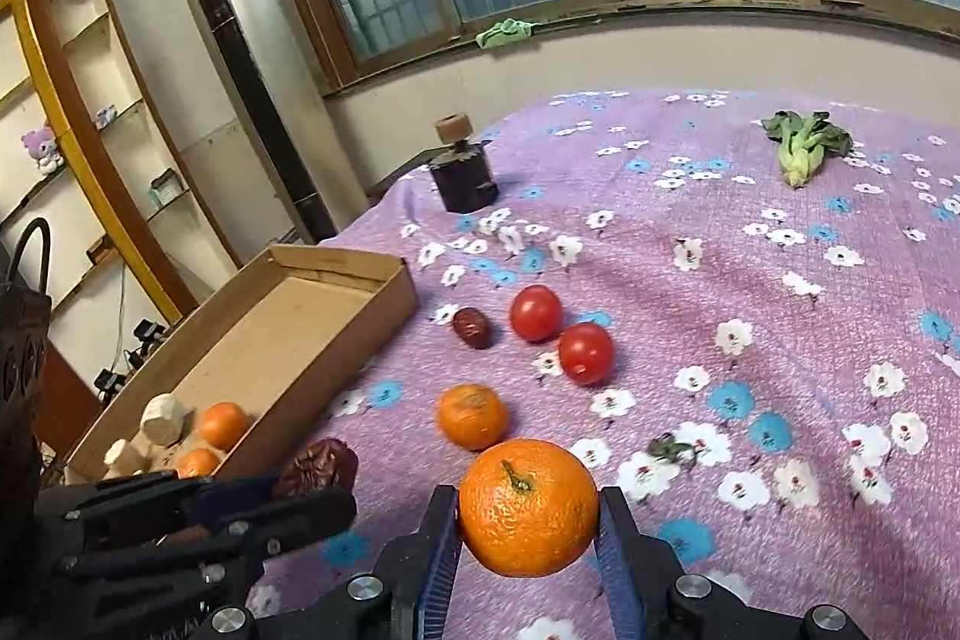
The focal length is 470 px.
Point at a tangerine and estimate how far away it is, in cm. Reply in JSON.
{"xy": [527, 498], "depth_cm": 11.2}
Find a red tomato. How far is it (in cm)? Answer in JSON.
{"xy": [586, 347], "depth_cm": 21.9}
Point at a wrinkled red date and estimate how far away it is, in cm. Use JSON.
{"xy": [329, 464], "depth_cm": 16.7}
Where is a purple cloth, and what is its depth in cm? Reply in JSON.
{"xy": [738, 367], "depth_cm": 19.9}
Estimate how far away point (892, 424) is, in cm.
14.8
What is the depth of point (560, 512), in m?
0.112
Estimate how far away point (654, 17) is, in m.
0.963
